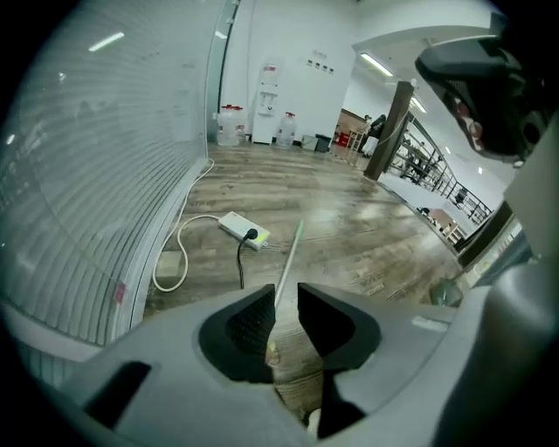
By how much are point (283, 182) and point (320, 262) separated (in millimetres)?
634

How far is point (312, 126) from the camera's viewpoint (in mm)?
2082

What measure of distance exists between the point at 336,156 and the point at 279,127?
1161mm

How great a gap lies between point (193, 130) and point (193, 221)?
25.25 inches

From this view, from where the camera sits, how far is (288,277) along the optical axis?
388mm

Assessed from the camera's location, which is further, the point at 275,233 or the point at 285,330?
the point at 275,233

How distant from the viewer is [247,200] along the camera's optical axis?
26.21 inches

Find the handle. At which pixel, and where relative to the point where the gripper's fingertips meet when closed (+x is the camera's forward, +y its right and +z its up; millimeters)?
(290, 257), offset (332, 17, -77)

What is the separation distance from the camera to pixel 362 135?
4532 mm

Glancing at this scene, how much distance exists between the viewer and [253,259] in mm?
414

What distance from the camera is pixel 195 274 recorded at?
337 mm

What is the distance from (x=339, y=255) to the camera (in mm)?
482

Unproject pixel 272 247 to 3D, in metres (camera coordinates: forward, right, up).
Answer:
(0.465, -0.036, -0.098)

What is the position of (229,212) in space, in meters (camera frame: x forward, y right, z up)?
(0.572, -0.243, 0.034)

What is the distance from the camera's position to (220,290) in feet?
1.054

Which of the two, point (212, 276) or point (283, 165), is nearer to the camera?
point (212, 276)

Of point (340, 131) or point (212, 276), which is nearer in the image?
point (212, 276)

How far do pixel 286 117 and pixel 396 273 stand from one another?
7.723 ft
